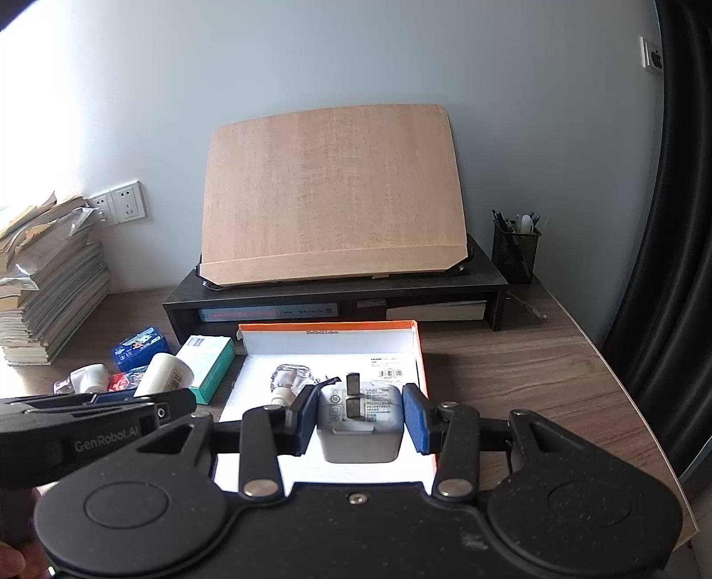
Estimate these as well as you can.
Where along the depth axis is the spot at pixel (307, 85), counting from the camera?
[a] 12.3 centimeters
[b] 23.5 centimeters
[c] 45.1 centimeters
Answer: [c]
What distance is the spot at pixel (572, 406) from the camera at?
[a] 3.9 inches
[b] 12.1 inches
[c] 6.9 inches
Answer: [b]
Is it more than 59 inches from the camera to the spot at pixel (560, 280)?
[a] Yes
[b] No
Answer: [b]
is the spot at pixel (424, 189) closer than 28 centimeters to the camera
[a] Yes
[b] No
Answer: [b]
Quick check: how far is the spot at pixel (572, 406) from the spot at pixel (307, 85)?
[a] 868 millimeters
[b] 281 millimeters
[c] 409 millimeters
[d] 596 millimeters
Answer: [d]
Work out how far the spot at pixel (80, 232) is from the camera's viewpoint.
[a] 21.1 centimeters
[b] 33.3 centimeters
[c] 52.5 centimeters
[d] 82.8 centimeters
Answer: [c]
